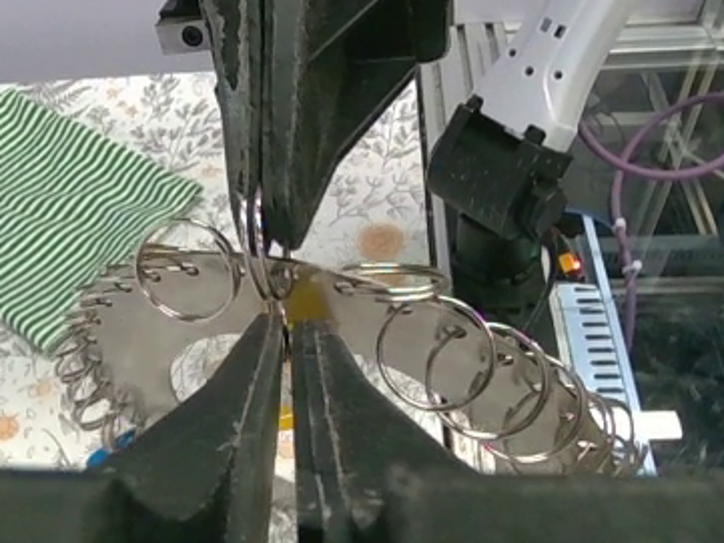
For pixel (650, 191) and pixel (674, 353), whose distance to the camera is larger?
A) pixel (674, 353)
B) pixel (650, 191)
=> B
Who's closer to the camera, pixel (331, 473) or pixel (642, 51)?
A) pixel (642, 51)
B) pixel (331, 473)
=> B
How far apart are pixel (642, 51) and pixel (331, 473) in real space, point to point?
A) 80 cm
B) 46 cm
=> A
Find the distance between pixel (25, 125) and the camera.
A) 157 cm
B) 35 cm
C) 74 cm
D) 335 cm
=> C
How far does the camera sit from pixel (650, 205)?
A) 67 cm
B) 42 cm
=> A
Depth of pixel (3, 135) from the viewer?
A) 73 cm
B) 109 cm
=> A
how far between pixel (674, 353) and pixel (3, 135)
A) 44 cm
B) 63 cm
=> B
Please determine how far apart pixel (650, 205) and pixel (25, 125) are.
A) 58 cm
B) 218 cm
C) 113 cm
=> A
